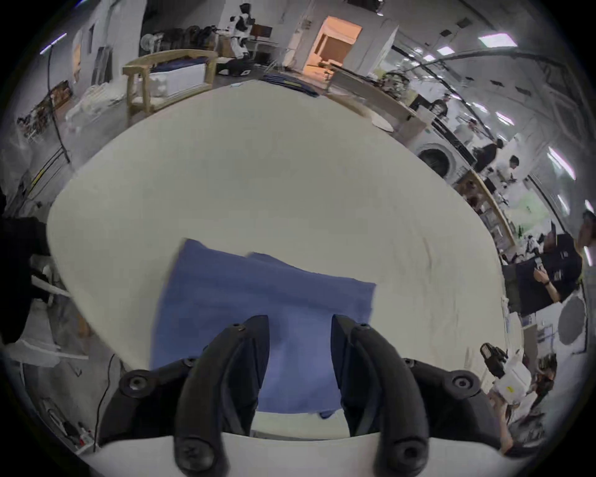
The camera sees the point at [432, 335] at a depth of 26.4cm.
Between the point at [168, 132] and the point at [354, 106], the one that lies farther from the camera is the point at [354, 106].
The camera's distance to the point at [387, 229] comes out to 34.2cm.
The depth of the point at [321, 101] is 64.0cm.
Measured in 3D, the distance from the point at [354, 106] to the point at [317, 221] is 174.6cm.
